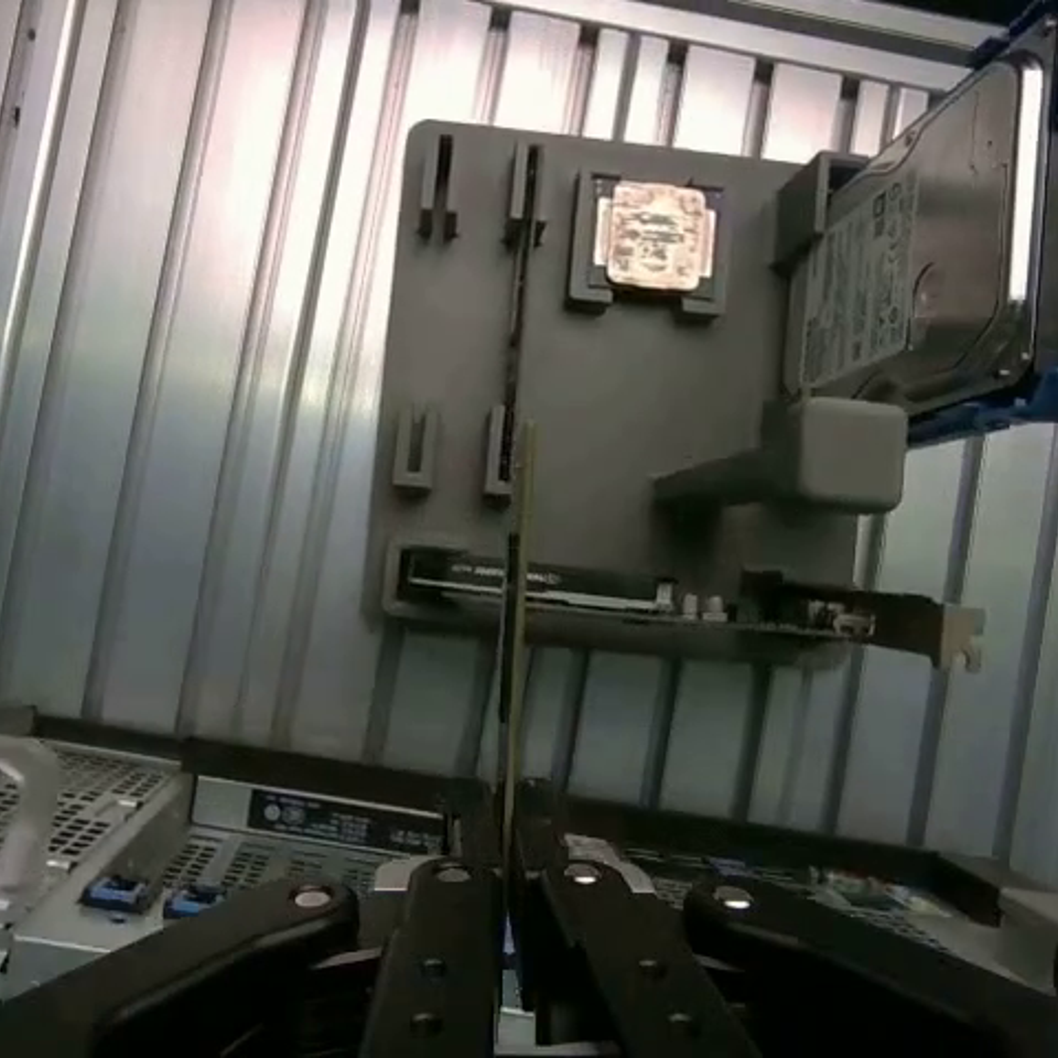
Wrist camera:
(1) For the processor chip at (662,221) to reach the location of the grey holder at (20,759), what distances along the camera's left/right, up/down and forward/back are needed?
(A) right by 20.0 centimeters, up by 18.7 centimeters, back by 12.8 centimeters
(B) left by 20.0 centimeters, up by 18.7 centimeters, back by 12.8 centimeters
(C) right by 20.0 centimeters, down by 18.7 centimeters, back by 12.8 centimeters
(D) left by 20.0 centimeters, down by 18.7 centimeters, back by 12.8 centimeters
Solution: D
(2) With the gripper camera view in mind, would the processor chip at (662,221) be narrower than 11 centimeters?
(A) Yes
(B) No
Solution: A
